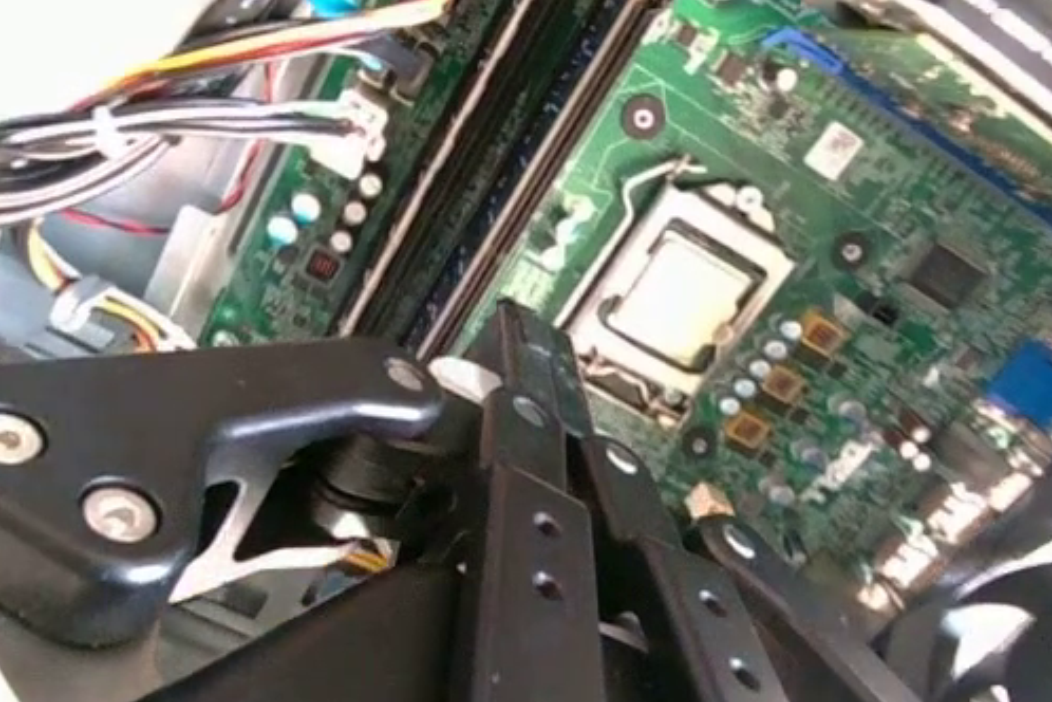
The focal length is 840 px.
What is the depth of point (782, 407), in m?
0.269
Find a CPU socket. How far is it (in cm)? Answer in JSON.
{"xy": [670, 297], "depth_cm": 24.7}
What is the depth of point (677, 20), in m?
0.219
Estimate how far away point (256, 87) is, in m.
0.232
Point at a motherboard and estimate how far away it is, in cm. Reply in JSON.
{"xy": [803, 159], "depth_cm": 23.5}
